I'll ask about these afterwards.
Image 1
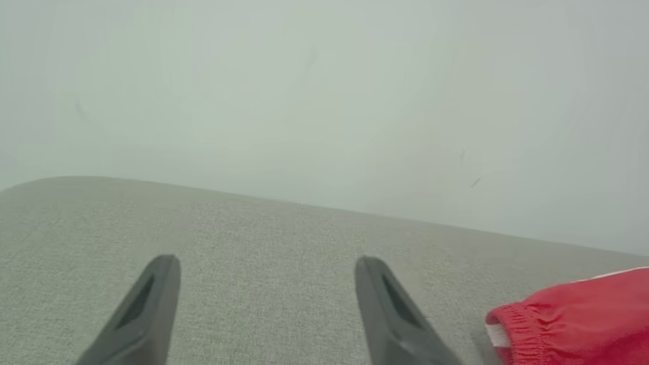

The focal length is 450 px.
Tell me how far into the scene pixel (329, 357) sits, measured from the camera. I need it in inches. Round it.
Pixel (329, 357) sits 10 in from the camera.

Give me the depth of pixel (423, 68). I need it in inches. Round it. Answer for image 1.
The camera sees pixel (423, 68) at a depth of 24 in.

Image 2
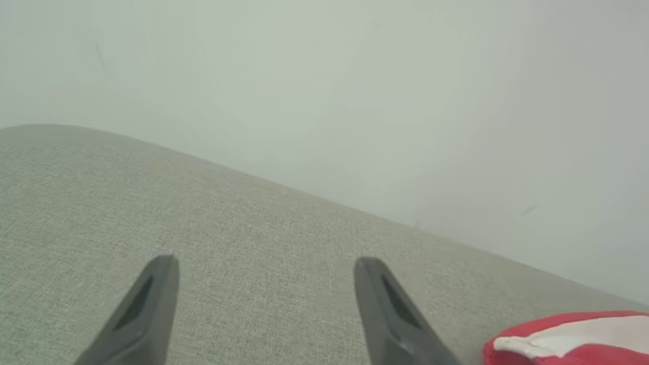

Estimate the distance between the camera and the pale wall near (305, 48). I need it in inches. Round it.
The camera is separated from the pale wall near (305, 48) by 21 in.

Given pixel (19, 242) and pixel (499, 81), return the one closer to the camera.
Weighing pixel (19, 242) against pixel (499, 81) for camera distance, the nearer is pixel (19, 242).

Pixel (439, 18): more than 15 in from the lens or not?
Yes.

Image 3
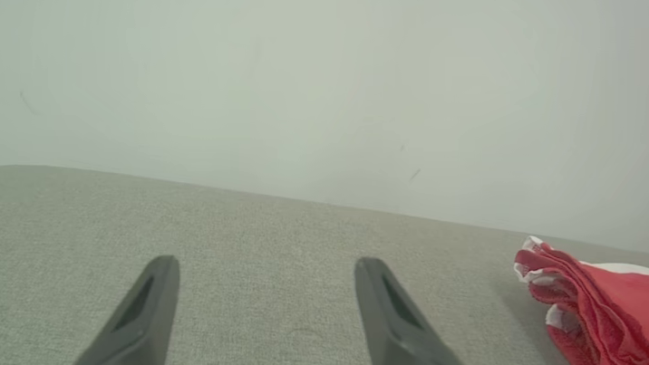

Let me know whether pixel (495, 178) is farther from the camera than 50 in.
No.

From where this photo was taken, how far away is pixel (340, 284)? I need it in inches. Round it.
From where the picture was taken, pixel (340, 284) is about 13 in away.

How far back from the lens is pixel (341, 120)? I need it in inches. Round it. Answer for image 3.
The distance between the lens and pixel (341, 120) is 26 in.

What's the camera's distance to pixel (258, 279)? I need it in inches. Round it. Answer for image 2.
Pixel (258, 279) appears at a camera distance of 10 in.

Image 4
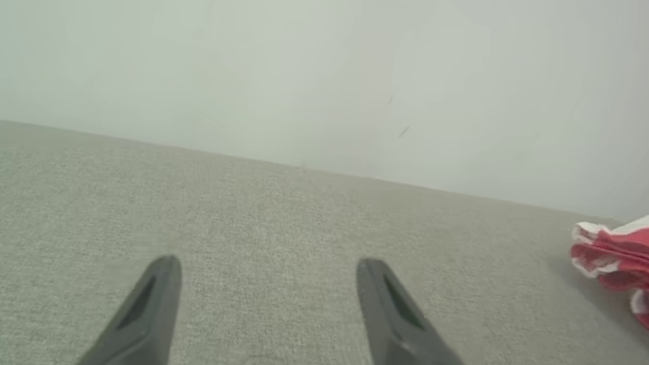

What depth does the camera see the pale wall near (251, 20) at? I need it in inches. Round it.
The pale wall near (251, 20) has a depth from the camera of 20 in.

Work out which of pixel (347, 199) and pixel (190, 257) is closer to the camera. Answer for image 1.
Between pixel (190, 257) and pixel (347, 199), the nearer to the camera turns out to be pixel (190, 257).

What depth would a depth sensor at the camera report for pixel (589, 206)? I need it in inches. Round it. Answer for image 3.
Seen from the camera, pixel (589, 206) lies at a depth of 31 in.

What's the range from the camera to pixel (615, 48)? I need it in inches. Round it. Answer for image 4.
The camera is separated from pixel (615, 48) by 24 in.

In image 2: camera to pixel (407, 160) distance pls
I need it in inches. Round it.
Pixel (407, 160) lies at roughly 23 in from the camera.

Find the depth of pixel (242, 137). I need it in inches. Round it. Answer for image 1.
The distance between the lens and pixel (242, 137) is 25 in.

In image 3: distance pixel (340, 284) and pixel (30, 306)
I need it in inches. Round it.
The real-world distance between pixel (340, 284) and pixel (30, 306) is approximately 8 in.

